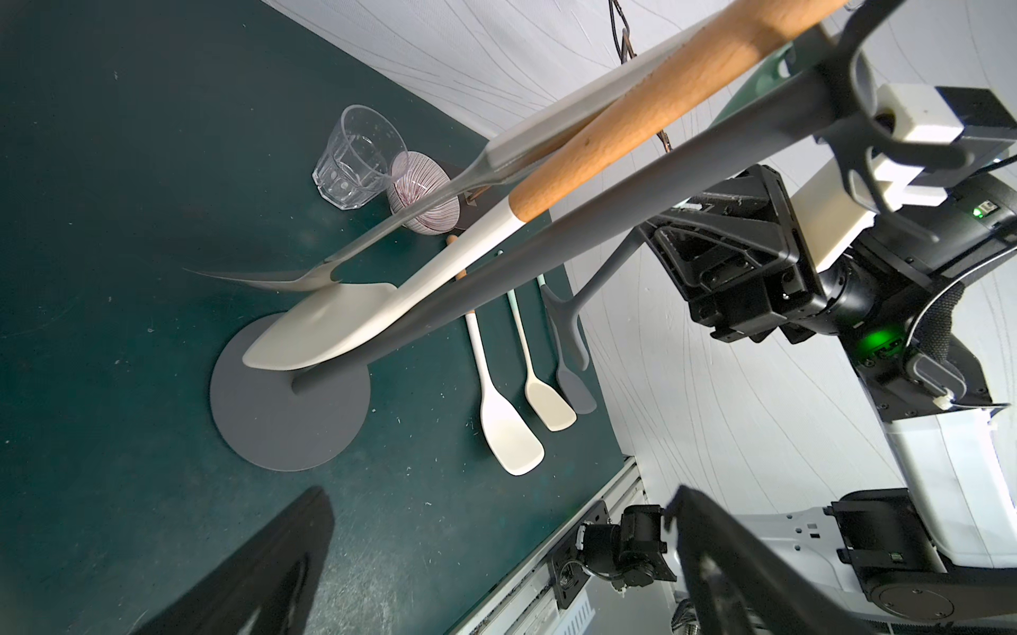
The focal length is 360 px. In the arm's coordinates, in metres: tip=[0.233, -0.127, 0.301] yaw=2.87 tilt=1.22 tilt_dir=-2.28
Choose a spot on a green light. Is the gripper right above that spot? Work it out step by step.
Green light: pixel (880, 338)
Where the gripper would land: (206, 528)
Error right in the picture ≈ 0.248 m
Error up in the picture ≈ 0.098 m
Picture right, in the arm's axes = (cos(yaw), sin(yaw)) = (cos(2.87), sin(2.87)) = (-0.963, 0.268)
Picture up, in the arm's axes = (-sin(yaw), cos(yaw)) = (-0.268, -0.963)
Move = error right × picture right + error up × picture up = 0.248 × (-0.963, 0.268) + 0.098 × (-0.268, -0.963) = (-0.265, -0.028) m
New position = tip + move = (0.233, -0.127) + (-0.265, -0.028) = (-0.032, -0.155) m
Length of the move = √((-0.265)² + (-0.028)²) = 0.266 m
Lined up (within 0.02 m)? 0.266 ≥ 0.02, so no
